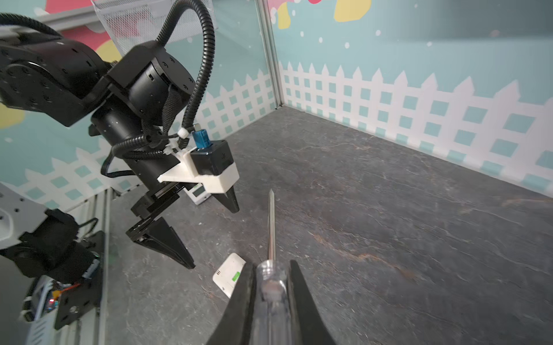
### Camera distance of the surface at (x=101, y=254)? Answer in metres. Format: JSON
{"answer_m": 0.442}

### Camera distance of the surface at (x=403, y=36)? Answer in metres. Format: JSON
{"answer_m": 0.427}

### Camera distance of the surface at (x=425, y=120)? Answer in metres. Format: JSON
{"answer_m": 0.467}

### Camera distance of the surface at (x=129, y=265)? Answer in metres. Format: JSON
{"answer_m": 0.410}

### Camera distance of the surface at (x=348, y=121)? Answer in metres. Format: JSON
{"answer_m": 0.656}

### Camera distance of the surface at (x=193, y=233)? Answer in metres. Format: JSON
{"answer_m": 0.439}

